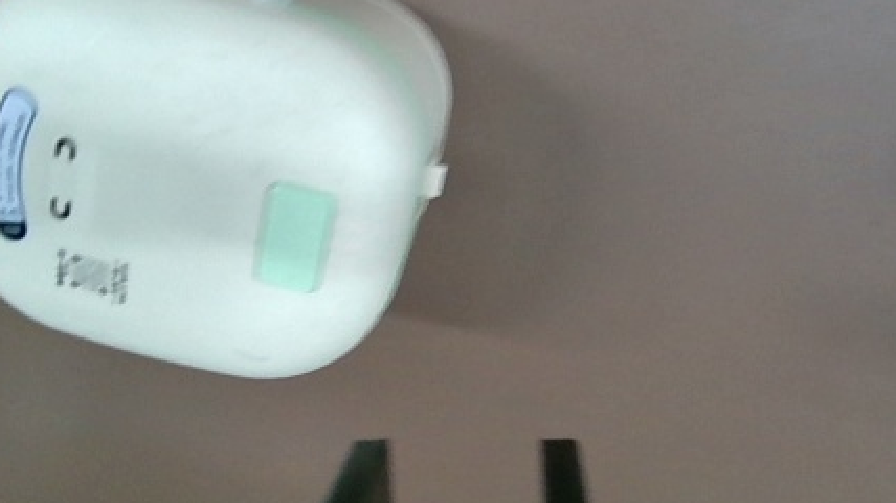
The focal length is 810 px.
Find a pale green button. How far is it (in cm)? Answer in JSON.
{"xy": [296, 214], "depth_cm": 31.9}
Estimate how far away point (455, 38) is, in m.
0.476
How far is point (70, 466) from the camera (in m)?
0.587
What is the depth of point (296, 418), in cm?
56.3
